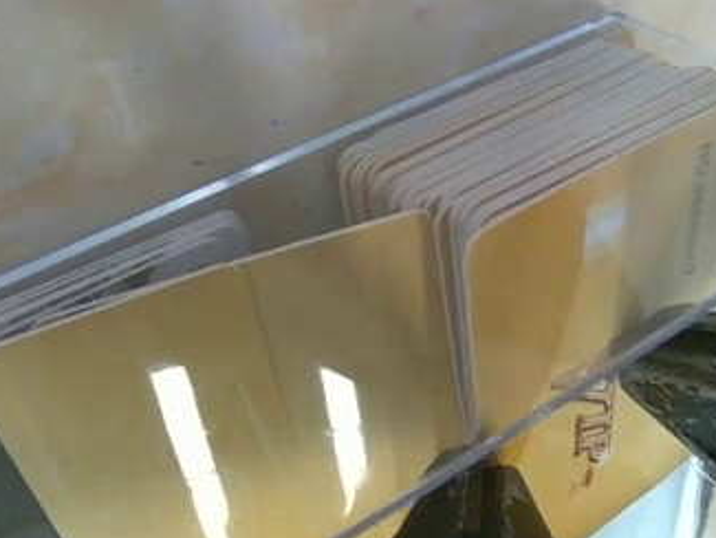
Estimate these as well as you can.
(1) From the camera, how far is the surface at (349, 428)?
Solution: 5.8 inches
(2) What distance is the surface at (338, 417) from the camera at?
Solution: 5.7 inches
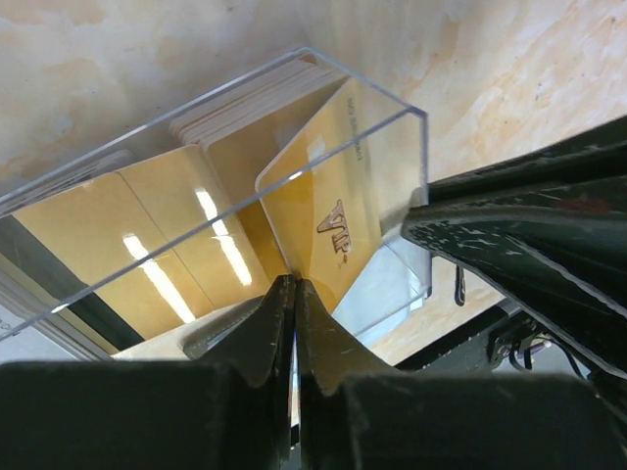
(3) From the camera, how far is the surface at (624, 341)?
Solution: 4.9 inches
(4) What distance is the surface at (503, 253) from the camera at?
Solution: 5.2 inches
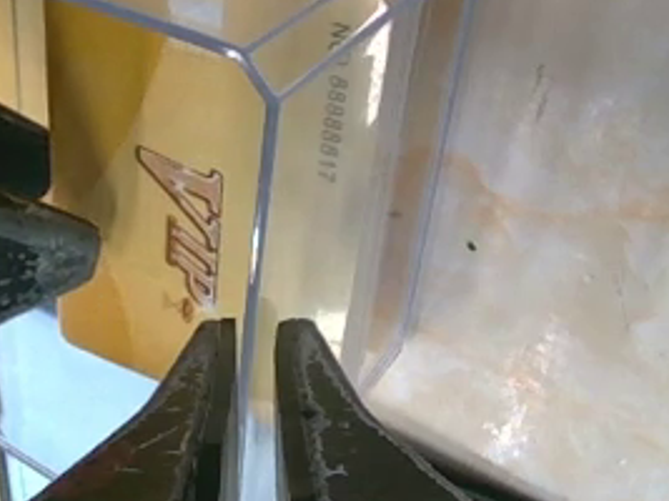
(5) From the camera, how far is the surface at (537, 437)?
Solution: 8.3 inches
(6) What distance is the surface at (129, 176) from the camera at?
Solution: 7.0 inches
